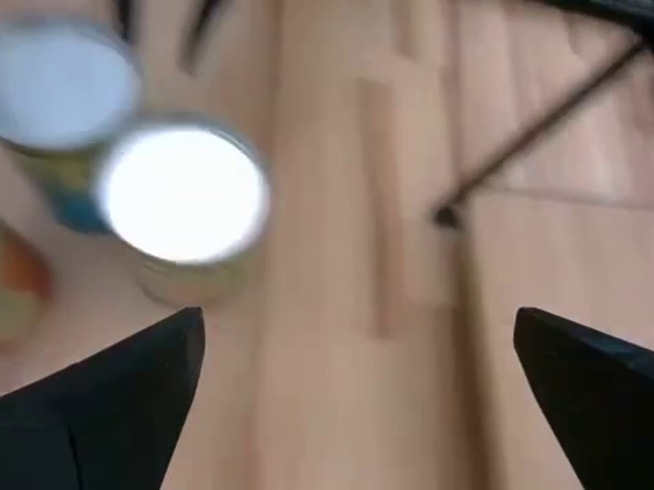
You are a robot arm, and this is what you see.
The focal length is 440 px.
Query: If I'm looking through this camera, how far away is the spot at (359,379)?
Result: Roughly 269 mm from the viewpoint.
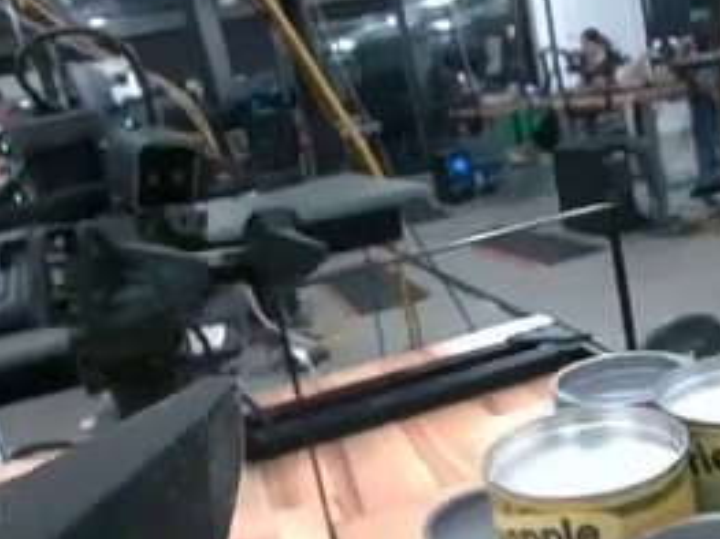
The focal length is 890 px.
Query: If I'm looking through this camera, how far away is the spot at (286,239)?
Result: Roughly 561 mm from the viewpoint.
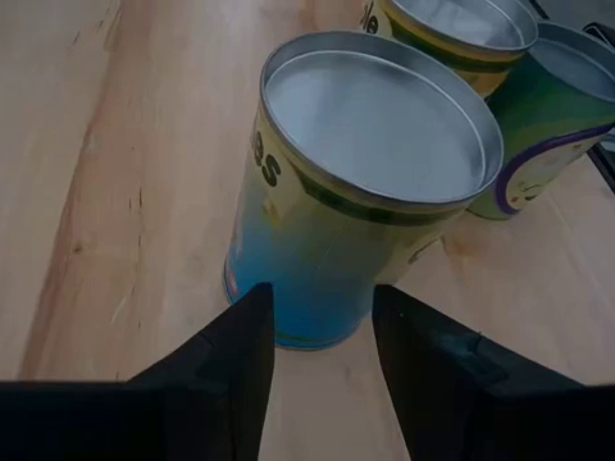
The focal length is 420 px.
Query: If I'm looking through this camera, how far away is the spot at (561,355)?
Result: Roughly 199 mm from the viewpoint.
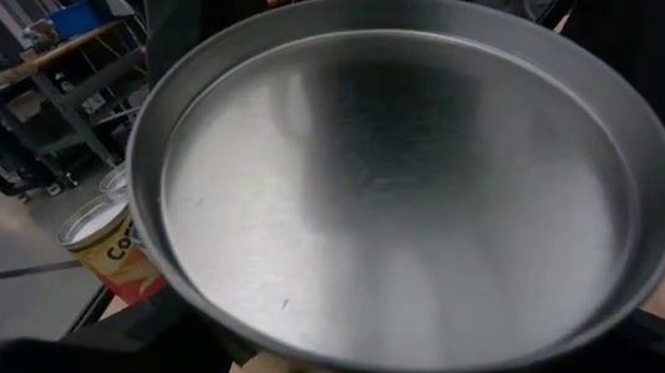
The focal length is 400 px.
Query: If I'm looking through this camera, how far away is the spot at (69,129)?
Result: Roughly 3525 mm from the viewpoint.
